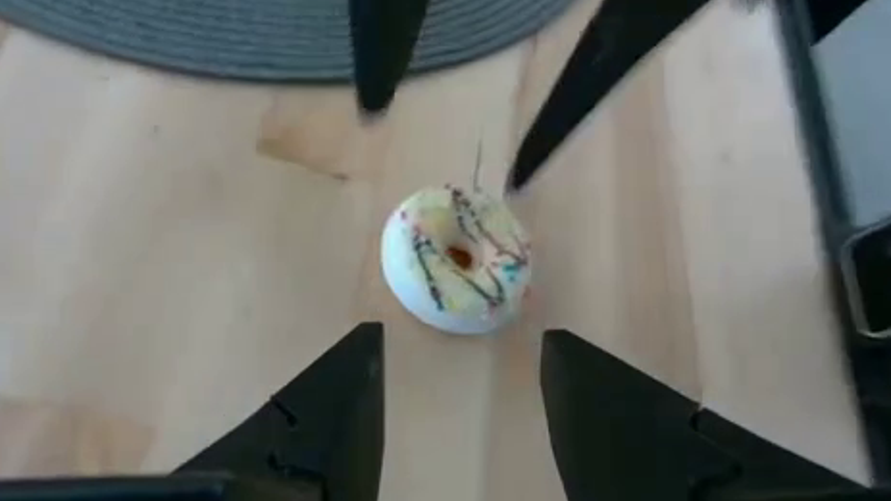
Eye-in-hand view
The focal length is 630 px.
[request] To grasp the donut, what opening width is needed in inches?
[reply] I'd say 1.8 inches.
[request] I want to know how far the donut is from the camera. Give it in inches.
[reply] Its depth is about 7.6 inches.
